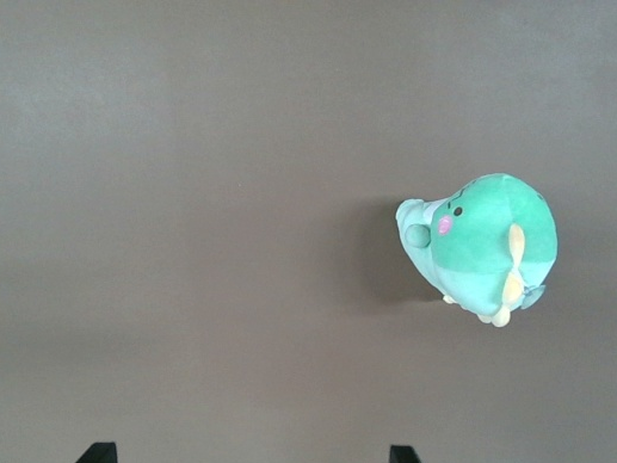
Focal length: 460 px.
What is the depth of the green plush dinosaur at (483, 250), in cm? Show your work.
True size ≈ 12.8 cm
Edges: (464, 187), (506, 324)
Apparent size = √((506 − 464)² + (324 − 187)²) = 143 px
Distance = focal length × true size ÷ apparent size = 460 × 12.8 ÷ 143 = 41.2 cm
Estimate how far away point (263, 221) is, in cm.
55.5
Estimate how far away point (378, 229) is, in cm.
55.5
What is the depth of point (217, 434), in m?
0.65
